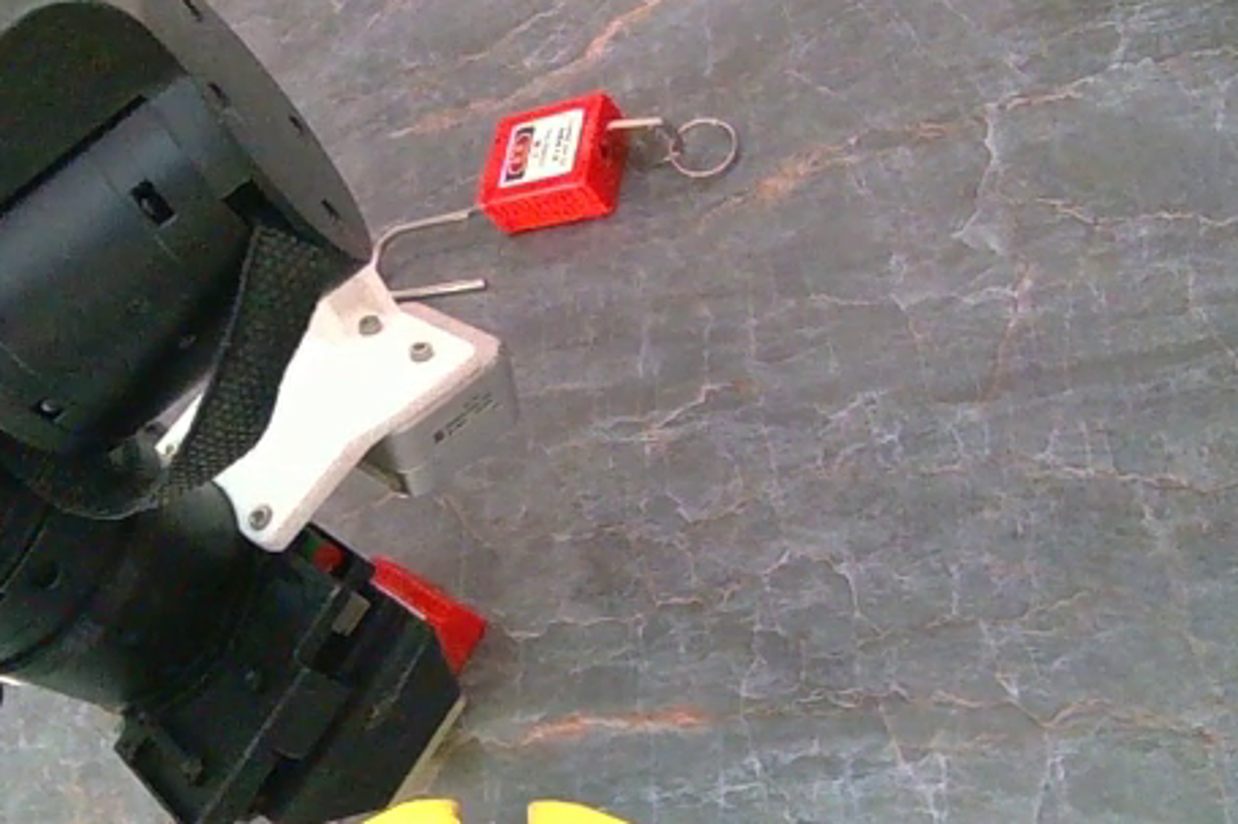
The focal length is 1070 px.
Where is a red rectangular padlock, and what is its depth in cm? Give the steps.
Pixel: (553, 172)
Edge pixels: (483, 178), (624, 149)
Span in pixels = sqrt((624 - 483)**2 + (178 - 149)**2) = 144 px
Actual span ~ 5.0 cm
Depth = focal length * actual span / span in pixels = 1070 * 5.0 / 144 = 37.2 cm
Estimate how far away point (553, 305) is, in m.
0.361
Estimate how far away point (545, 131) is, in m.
0.367
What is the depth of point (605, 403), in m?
0.332
